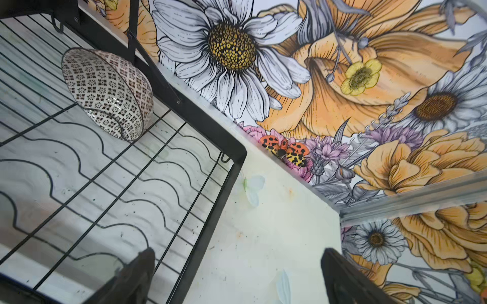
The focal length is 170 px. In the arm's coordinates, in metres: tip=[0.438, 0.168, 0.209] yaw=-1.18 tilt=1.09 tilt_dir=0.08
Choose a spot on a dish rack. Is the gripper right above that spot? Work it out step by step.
Dish rack: pixel (100, 197)
Spot straight below the gripper: (165, 266)
Gap right in the image ≈ -0.099 m
Gap up in the image ≈ 0.075 m
Image right, in the arm's axes = (cos(yaw), sin(yaw)) = (cos(-1.18), sin(-1.18)) = (0.381, -0.925)
Image up, in the arm's axes = (-sin(yaw), cos(yaw)) = (0.925, 0.381)
Move = gap right × image right + gap up × image up = -0.099 × (0.381, -0.925) + 0.075 × (0.925, 0.381) = (0.032, 0.120) m
Target = tip + move = (0.438, 0.168) + (0.032, 0.120) = (0.470, 0.288) m
Length of the move = √(0.032² + 0.120²) = 0.124 m
Lined up (within 0.02 m)? 0.124 ≥ 0.02, so no
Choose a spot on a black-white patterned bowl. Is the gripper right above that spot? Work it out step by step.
Black-white patterned bowl: pixel (109, 87)
Spot straight below the gripper: (165, 266)
Gap right in the image ≈ -0.135 m
Gap up in the image ≈ 0.226 m
Image right, in the arm's axes = (cos(yaw), sin(yaw)) = (cos(-1.18), sin(-1.18)) = (0.381, -0.925)
Image up, in the arm's axes = (-sin(yaw), cos(yaw)) = (0.925, 0.381)
Move = gap right × image right + gap up × image up = -0.135 × (0.381, -0.925) + 0.226 × (0.925, 0.381) = (0.158, 0.211) m
Target = tip + move = (0.438, 0.168) + (0.158, 0.211) = (0.596, 0.379) m
Length of the move = √(0.158² + 0.211²) = 0.264 m
Lined up (within 0.02 m)? 0.264 ≥ 0.02, so no
